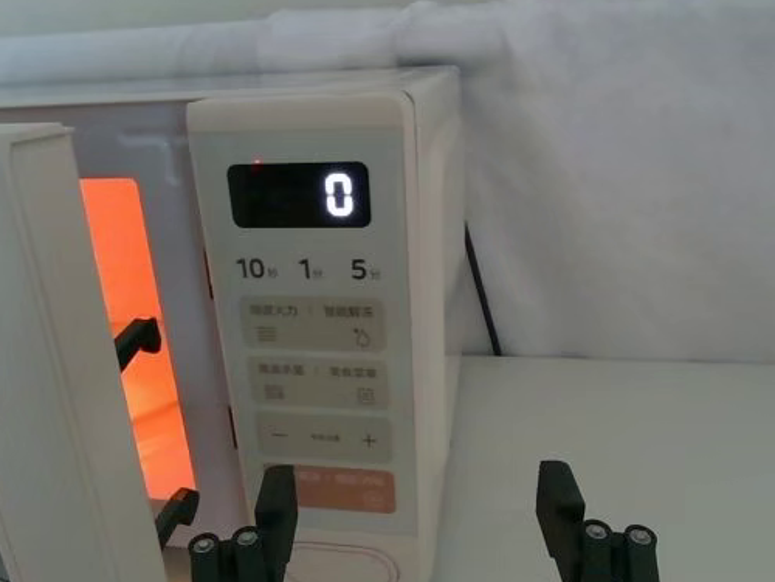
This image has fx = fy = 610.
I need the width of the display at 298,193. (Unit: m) 0.023 m
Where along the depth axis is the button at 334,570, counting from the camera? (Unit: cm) 28.1 cm
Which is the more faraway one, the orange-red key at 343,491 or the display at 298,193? the orange-red key
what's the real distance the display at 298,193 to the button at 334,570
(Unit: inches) 6.9 in
